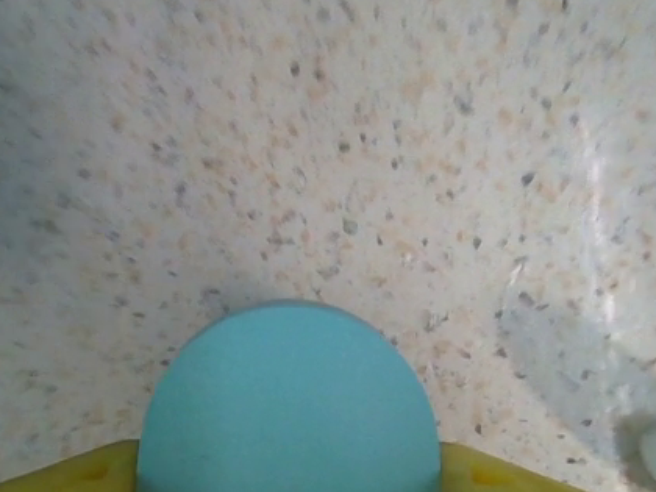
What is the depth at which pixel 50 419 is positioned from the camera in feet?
0.417

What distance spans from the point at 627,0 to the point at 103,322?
0.137 meters

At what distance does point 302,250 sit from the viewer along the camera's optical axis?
133mm

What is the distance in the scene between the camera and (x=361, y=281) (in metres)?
0.132

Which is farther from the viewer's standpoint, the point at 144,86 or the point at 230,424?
the point at 144,86

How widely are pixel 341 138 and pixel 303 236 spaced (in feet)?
0.077

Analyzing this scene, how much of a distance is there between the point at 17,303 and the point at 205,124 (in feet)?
0.191

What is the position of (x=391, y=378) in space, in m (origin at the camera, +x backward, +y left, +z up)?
(-0.079, -0.008, -0.017)

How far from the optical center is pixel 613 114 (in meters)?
0.138

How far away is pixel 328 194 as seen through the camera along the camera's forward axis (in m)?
0.135

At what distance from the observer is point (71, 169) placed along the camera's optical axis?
0.134 m

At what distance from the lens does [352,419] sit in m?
0.076

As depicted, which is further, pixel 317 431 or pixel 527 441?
pixel 527 441

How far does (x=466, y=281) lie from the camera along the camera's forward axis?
0.436 feet

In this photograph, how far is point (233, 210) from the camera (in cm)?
13.4

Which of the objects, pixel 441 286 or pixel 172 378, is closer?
pixel 172 378

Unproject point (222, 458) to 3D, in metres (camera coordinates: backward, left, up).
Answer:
(-0.075, 0.013, -0.027)

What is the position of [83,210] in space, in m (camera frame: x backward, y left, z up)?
(-0.133, 0.055, 0.008)

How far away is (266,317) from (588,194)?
0.088 m

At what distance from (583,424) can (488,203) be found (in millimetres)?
50
